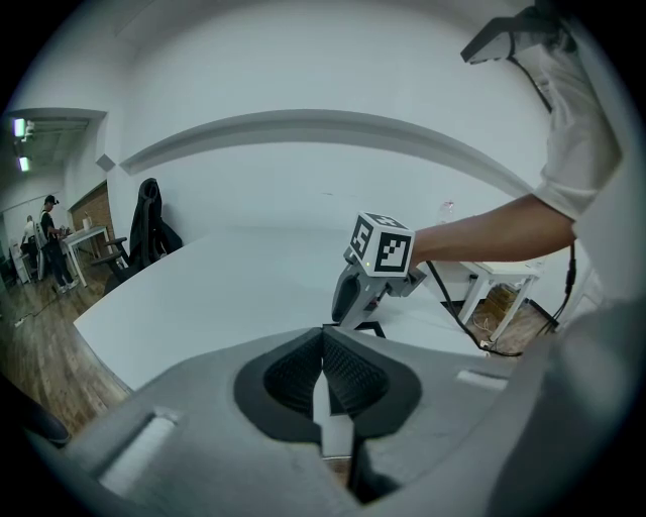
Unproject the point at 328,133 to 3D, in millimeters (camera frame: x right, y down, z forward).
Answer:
(41, -814, 855)

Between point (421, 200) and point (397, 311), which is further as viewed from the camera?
point (421, 200)

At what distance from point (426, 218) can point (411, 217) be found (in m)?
0.14

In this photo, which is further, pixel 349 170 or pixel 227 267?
pixel 349 170

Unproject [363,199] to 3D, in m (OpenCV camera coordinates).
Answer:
(0.292, -0.397, 1.015)

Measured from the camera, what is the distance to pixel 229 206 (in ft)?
3.54

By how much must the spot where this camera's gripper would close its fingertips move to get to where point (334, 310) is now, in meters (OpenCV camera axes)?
(0.015, 0.052, 0.172)

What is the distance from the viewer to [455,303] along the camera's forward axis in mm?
1349

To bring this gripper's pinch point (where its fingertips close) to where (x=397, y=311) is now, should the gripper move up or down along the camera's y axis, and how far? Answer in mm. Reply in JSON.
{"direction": "down", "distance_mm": 86}

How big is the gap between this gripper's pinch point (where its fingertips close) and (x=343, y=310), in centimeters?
18.4

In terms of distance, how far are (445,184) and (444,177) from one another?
55mm

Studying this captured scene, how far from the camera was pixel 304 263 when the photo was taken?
56.3 centimetres

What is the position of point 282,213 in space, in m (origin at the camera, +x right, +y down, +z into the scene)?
(-0.298, -0.313, 1.085)

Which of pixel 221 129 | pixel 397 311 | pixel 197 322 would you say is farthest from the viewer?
pixel 221 129

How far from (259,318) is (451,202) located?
1.44m

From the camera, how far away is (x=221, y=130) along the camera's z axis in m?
0.84

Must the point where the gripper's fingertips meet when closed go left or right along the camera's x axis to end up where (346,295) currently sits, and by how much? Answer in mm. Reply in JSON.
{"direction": "right", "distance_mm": 39}

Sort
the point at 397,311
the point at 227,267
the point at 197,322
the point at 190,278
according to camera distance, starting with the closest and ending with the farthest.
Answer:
the point at 197,322, the point at 397,311, the point at 190,278, the point at 227,267

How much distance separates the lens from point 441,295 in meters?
1.31

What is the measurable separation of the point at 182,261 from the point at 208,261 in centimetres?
12.6

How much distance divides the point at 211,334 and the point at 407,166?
1.30 m

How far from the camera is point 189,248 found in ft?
1.98

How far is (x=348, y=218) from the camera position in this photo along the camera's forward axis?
107.4 centimetres

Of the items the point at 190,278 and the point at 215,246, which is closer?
the point at 190,278

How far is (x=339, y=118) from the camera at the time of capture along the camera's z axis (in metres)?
0.77

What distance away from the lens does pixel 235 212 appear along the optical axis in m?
1.10

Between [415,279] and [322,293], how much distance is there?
232 millimetres
